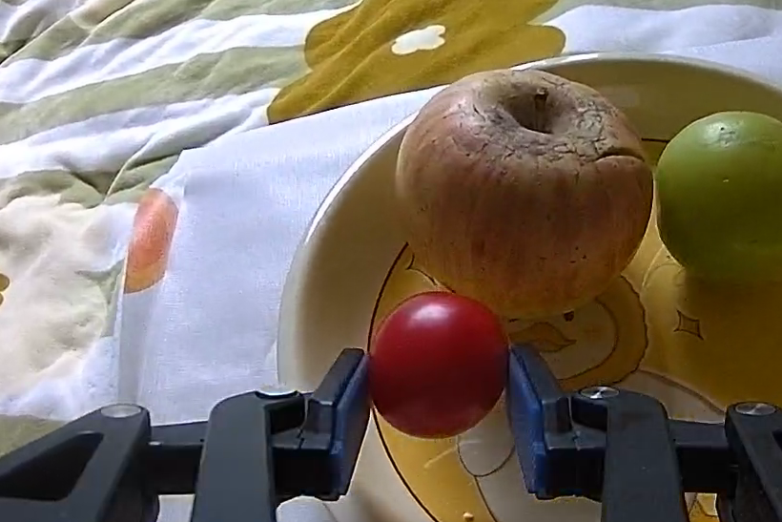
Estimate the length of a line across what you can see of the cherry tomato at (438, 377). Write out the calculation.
True size ≈ 3.2 cm
Endpoints: (438, 292), (438, 437)
Size in the image = 437 − 292 = 145 px
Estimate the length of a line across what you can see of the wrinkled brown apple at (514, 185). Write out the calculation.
True size ≈ 6.9 cm
Endpoints: (406, 130), (636, 247)
Size in the image = √((636 − 406)² + (247 − 130)²) = 258 px
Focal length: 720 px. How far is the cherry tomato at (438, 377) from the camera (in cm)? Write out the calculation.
Depth = focal length × true size / size in the image = 720 × 3.2 / 145 = 15.9 cm
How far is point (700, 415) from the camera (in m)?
0.185
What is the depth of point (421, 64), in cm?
61.0
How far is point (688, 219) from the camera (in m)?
0.190
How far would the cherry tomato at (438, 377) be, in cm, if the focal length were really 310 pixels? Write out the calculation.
Depth = focal length × true size / size in the image = 310 × 3.2 / 145 = 6.8 cm
